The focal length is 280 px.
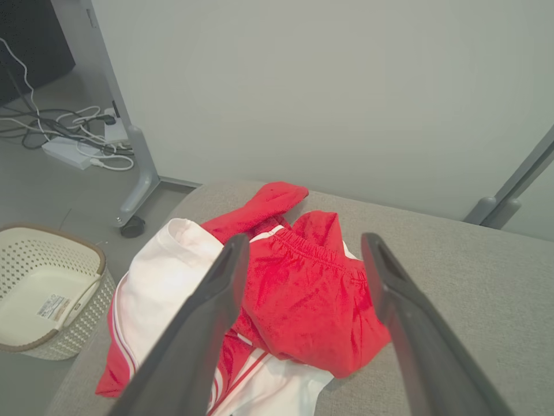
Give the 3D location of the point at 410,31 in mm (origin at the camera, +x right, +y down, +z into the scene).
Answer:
(235, -312, 480)

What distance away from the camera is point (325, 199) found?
0.469 m

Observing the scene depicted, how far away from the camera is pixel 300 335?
8.19 inches

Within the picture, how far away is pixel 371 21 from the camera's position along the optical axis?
487 millimetres

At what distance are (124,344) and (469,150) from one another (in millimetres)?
707

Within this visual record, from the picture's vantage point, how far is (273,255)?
0.811 ft

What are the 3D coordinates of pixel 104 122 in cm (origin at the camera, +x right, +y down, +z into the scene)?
(-68.5, -34.2, 121.4)

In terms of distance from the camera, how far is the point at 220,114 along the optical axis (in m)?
0.695

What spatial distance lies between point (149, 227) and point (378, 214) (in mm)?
698

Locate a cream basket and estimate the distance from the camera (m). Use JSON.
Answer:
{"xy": [29, 289], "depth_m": 0.732}

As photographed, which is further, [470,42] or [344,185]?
[344,185]

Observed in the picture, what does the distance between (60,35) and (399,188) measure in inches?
69.93

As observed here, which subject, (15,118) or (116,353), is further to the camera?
(15,118)

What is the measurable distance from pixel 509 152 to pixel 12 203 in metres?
1.386

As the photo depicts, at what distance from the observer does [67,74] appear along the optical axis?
5.137 feet

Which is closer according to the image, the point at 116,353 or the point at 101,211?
the point at 116,353

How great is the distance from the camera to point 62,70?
156.0 cm

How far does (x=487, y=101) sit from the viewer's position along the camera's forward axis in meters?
0.517
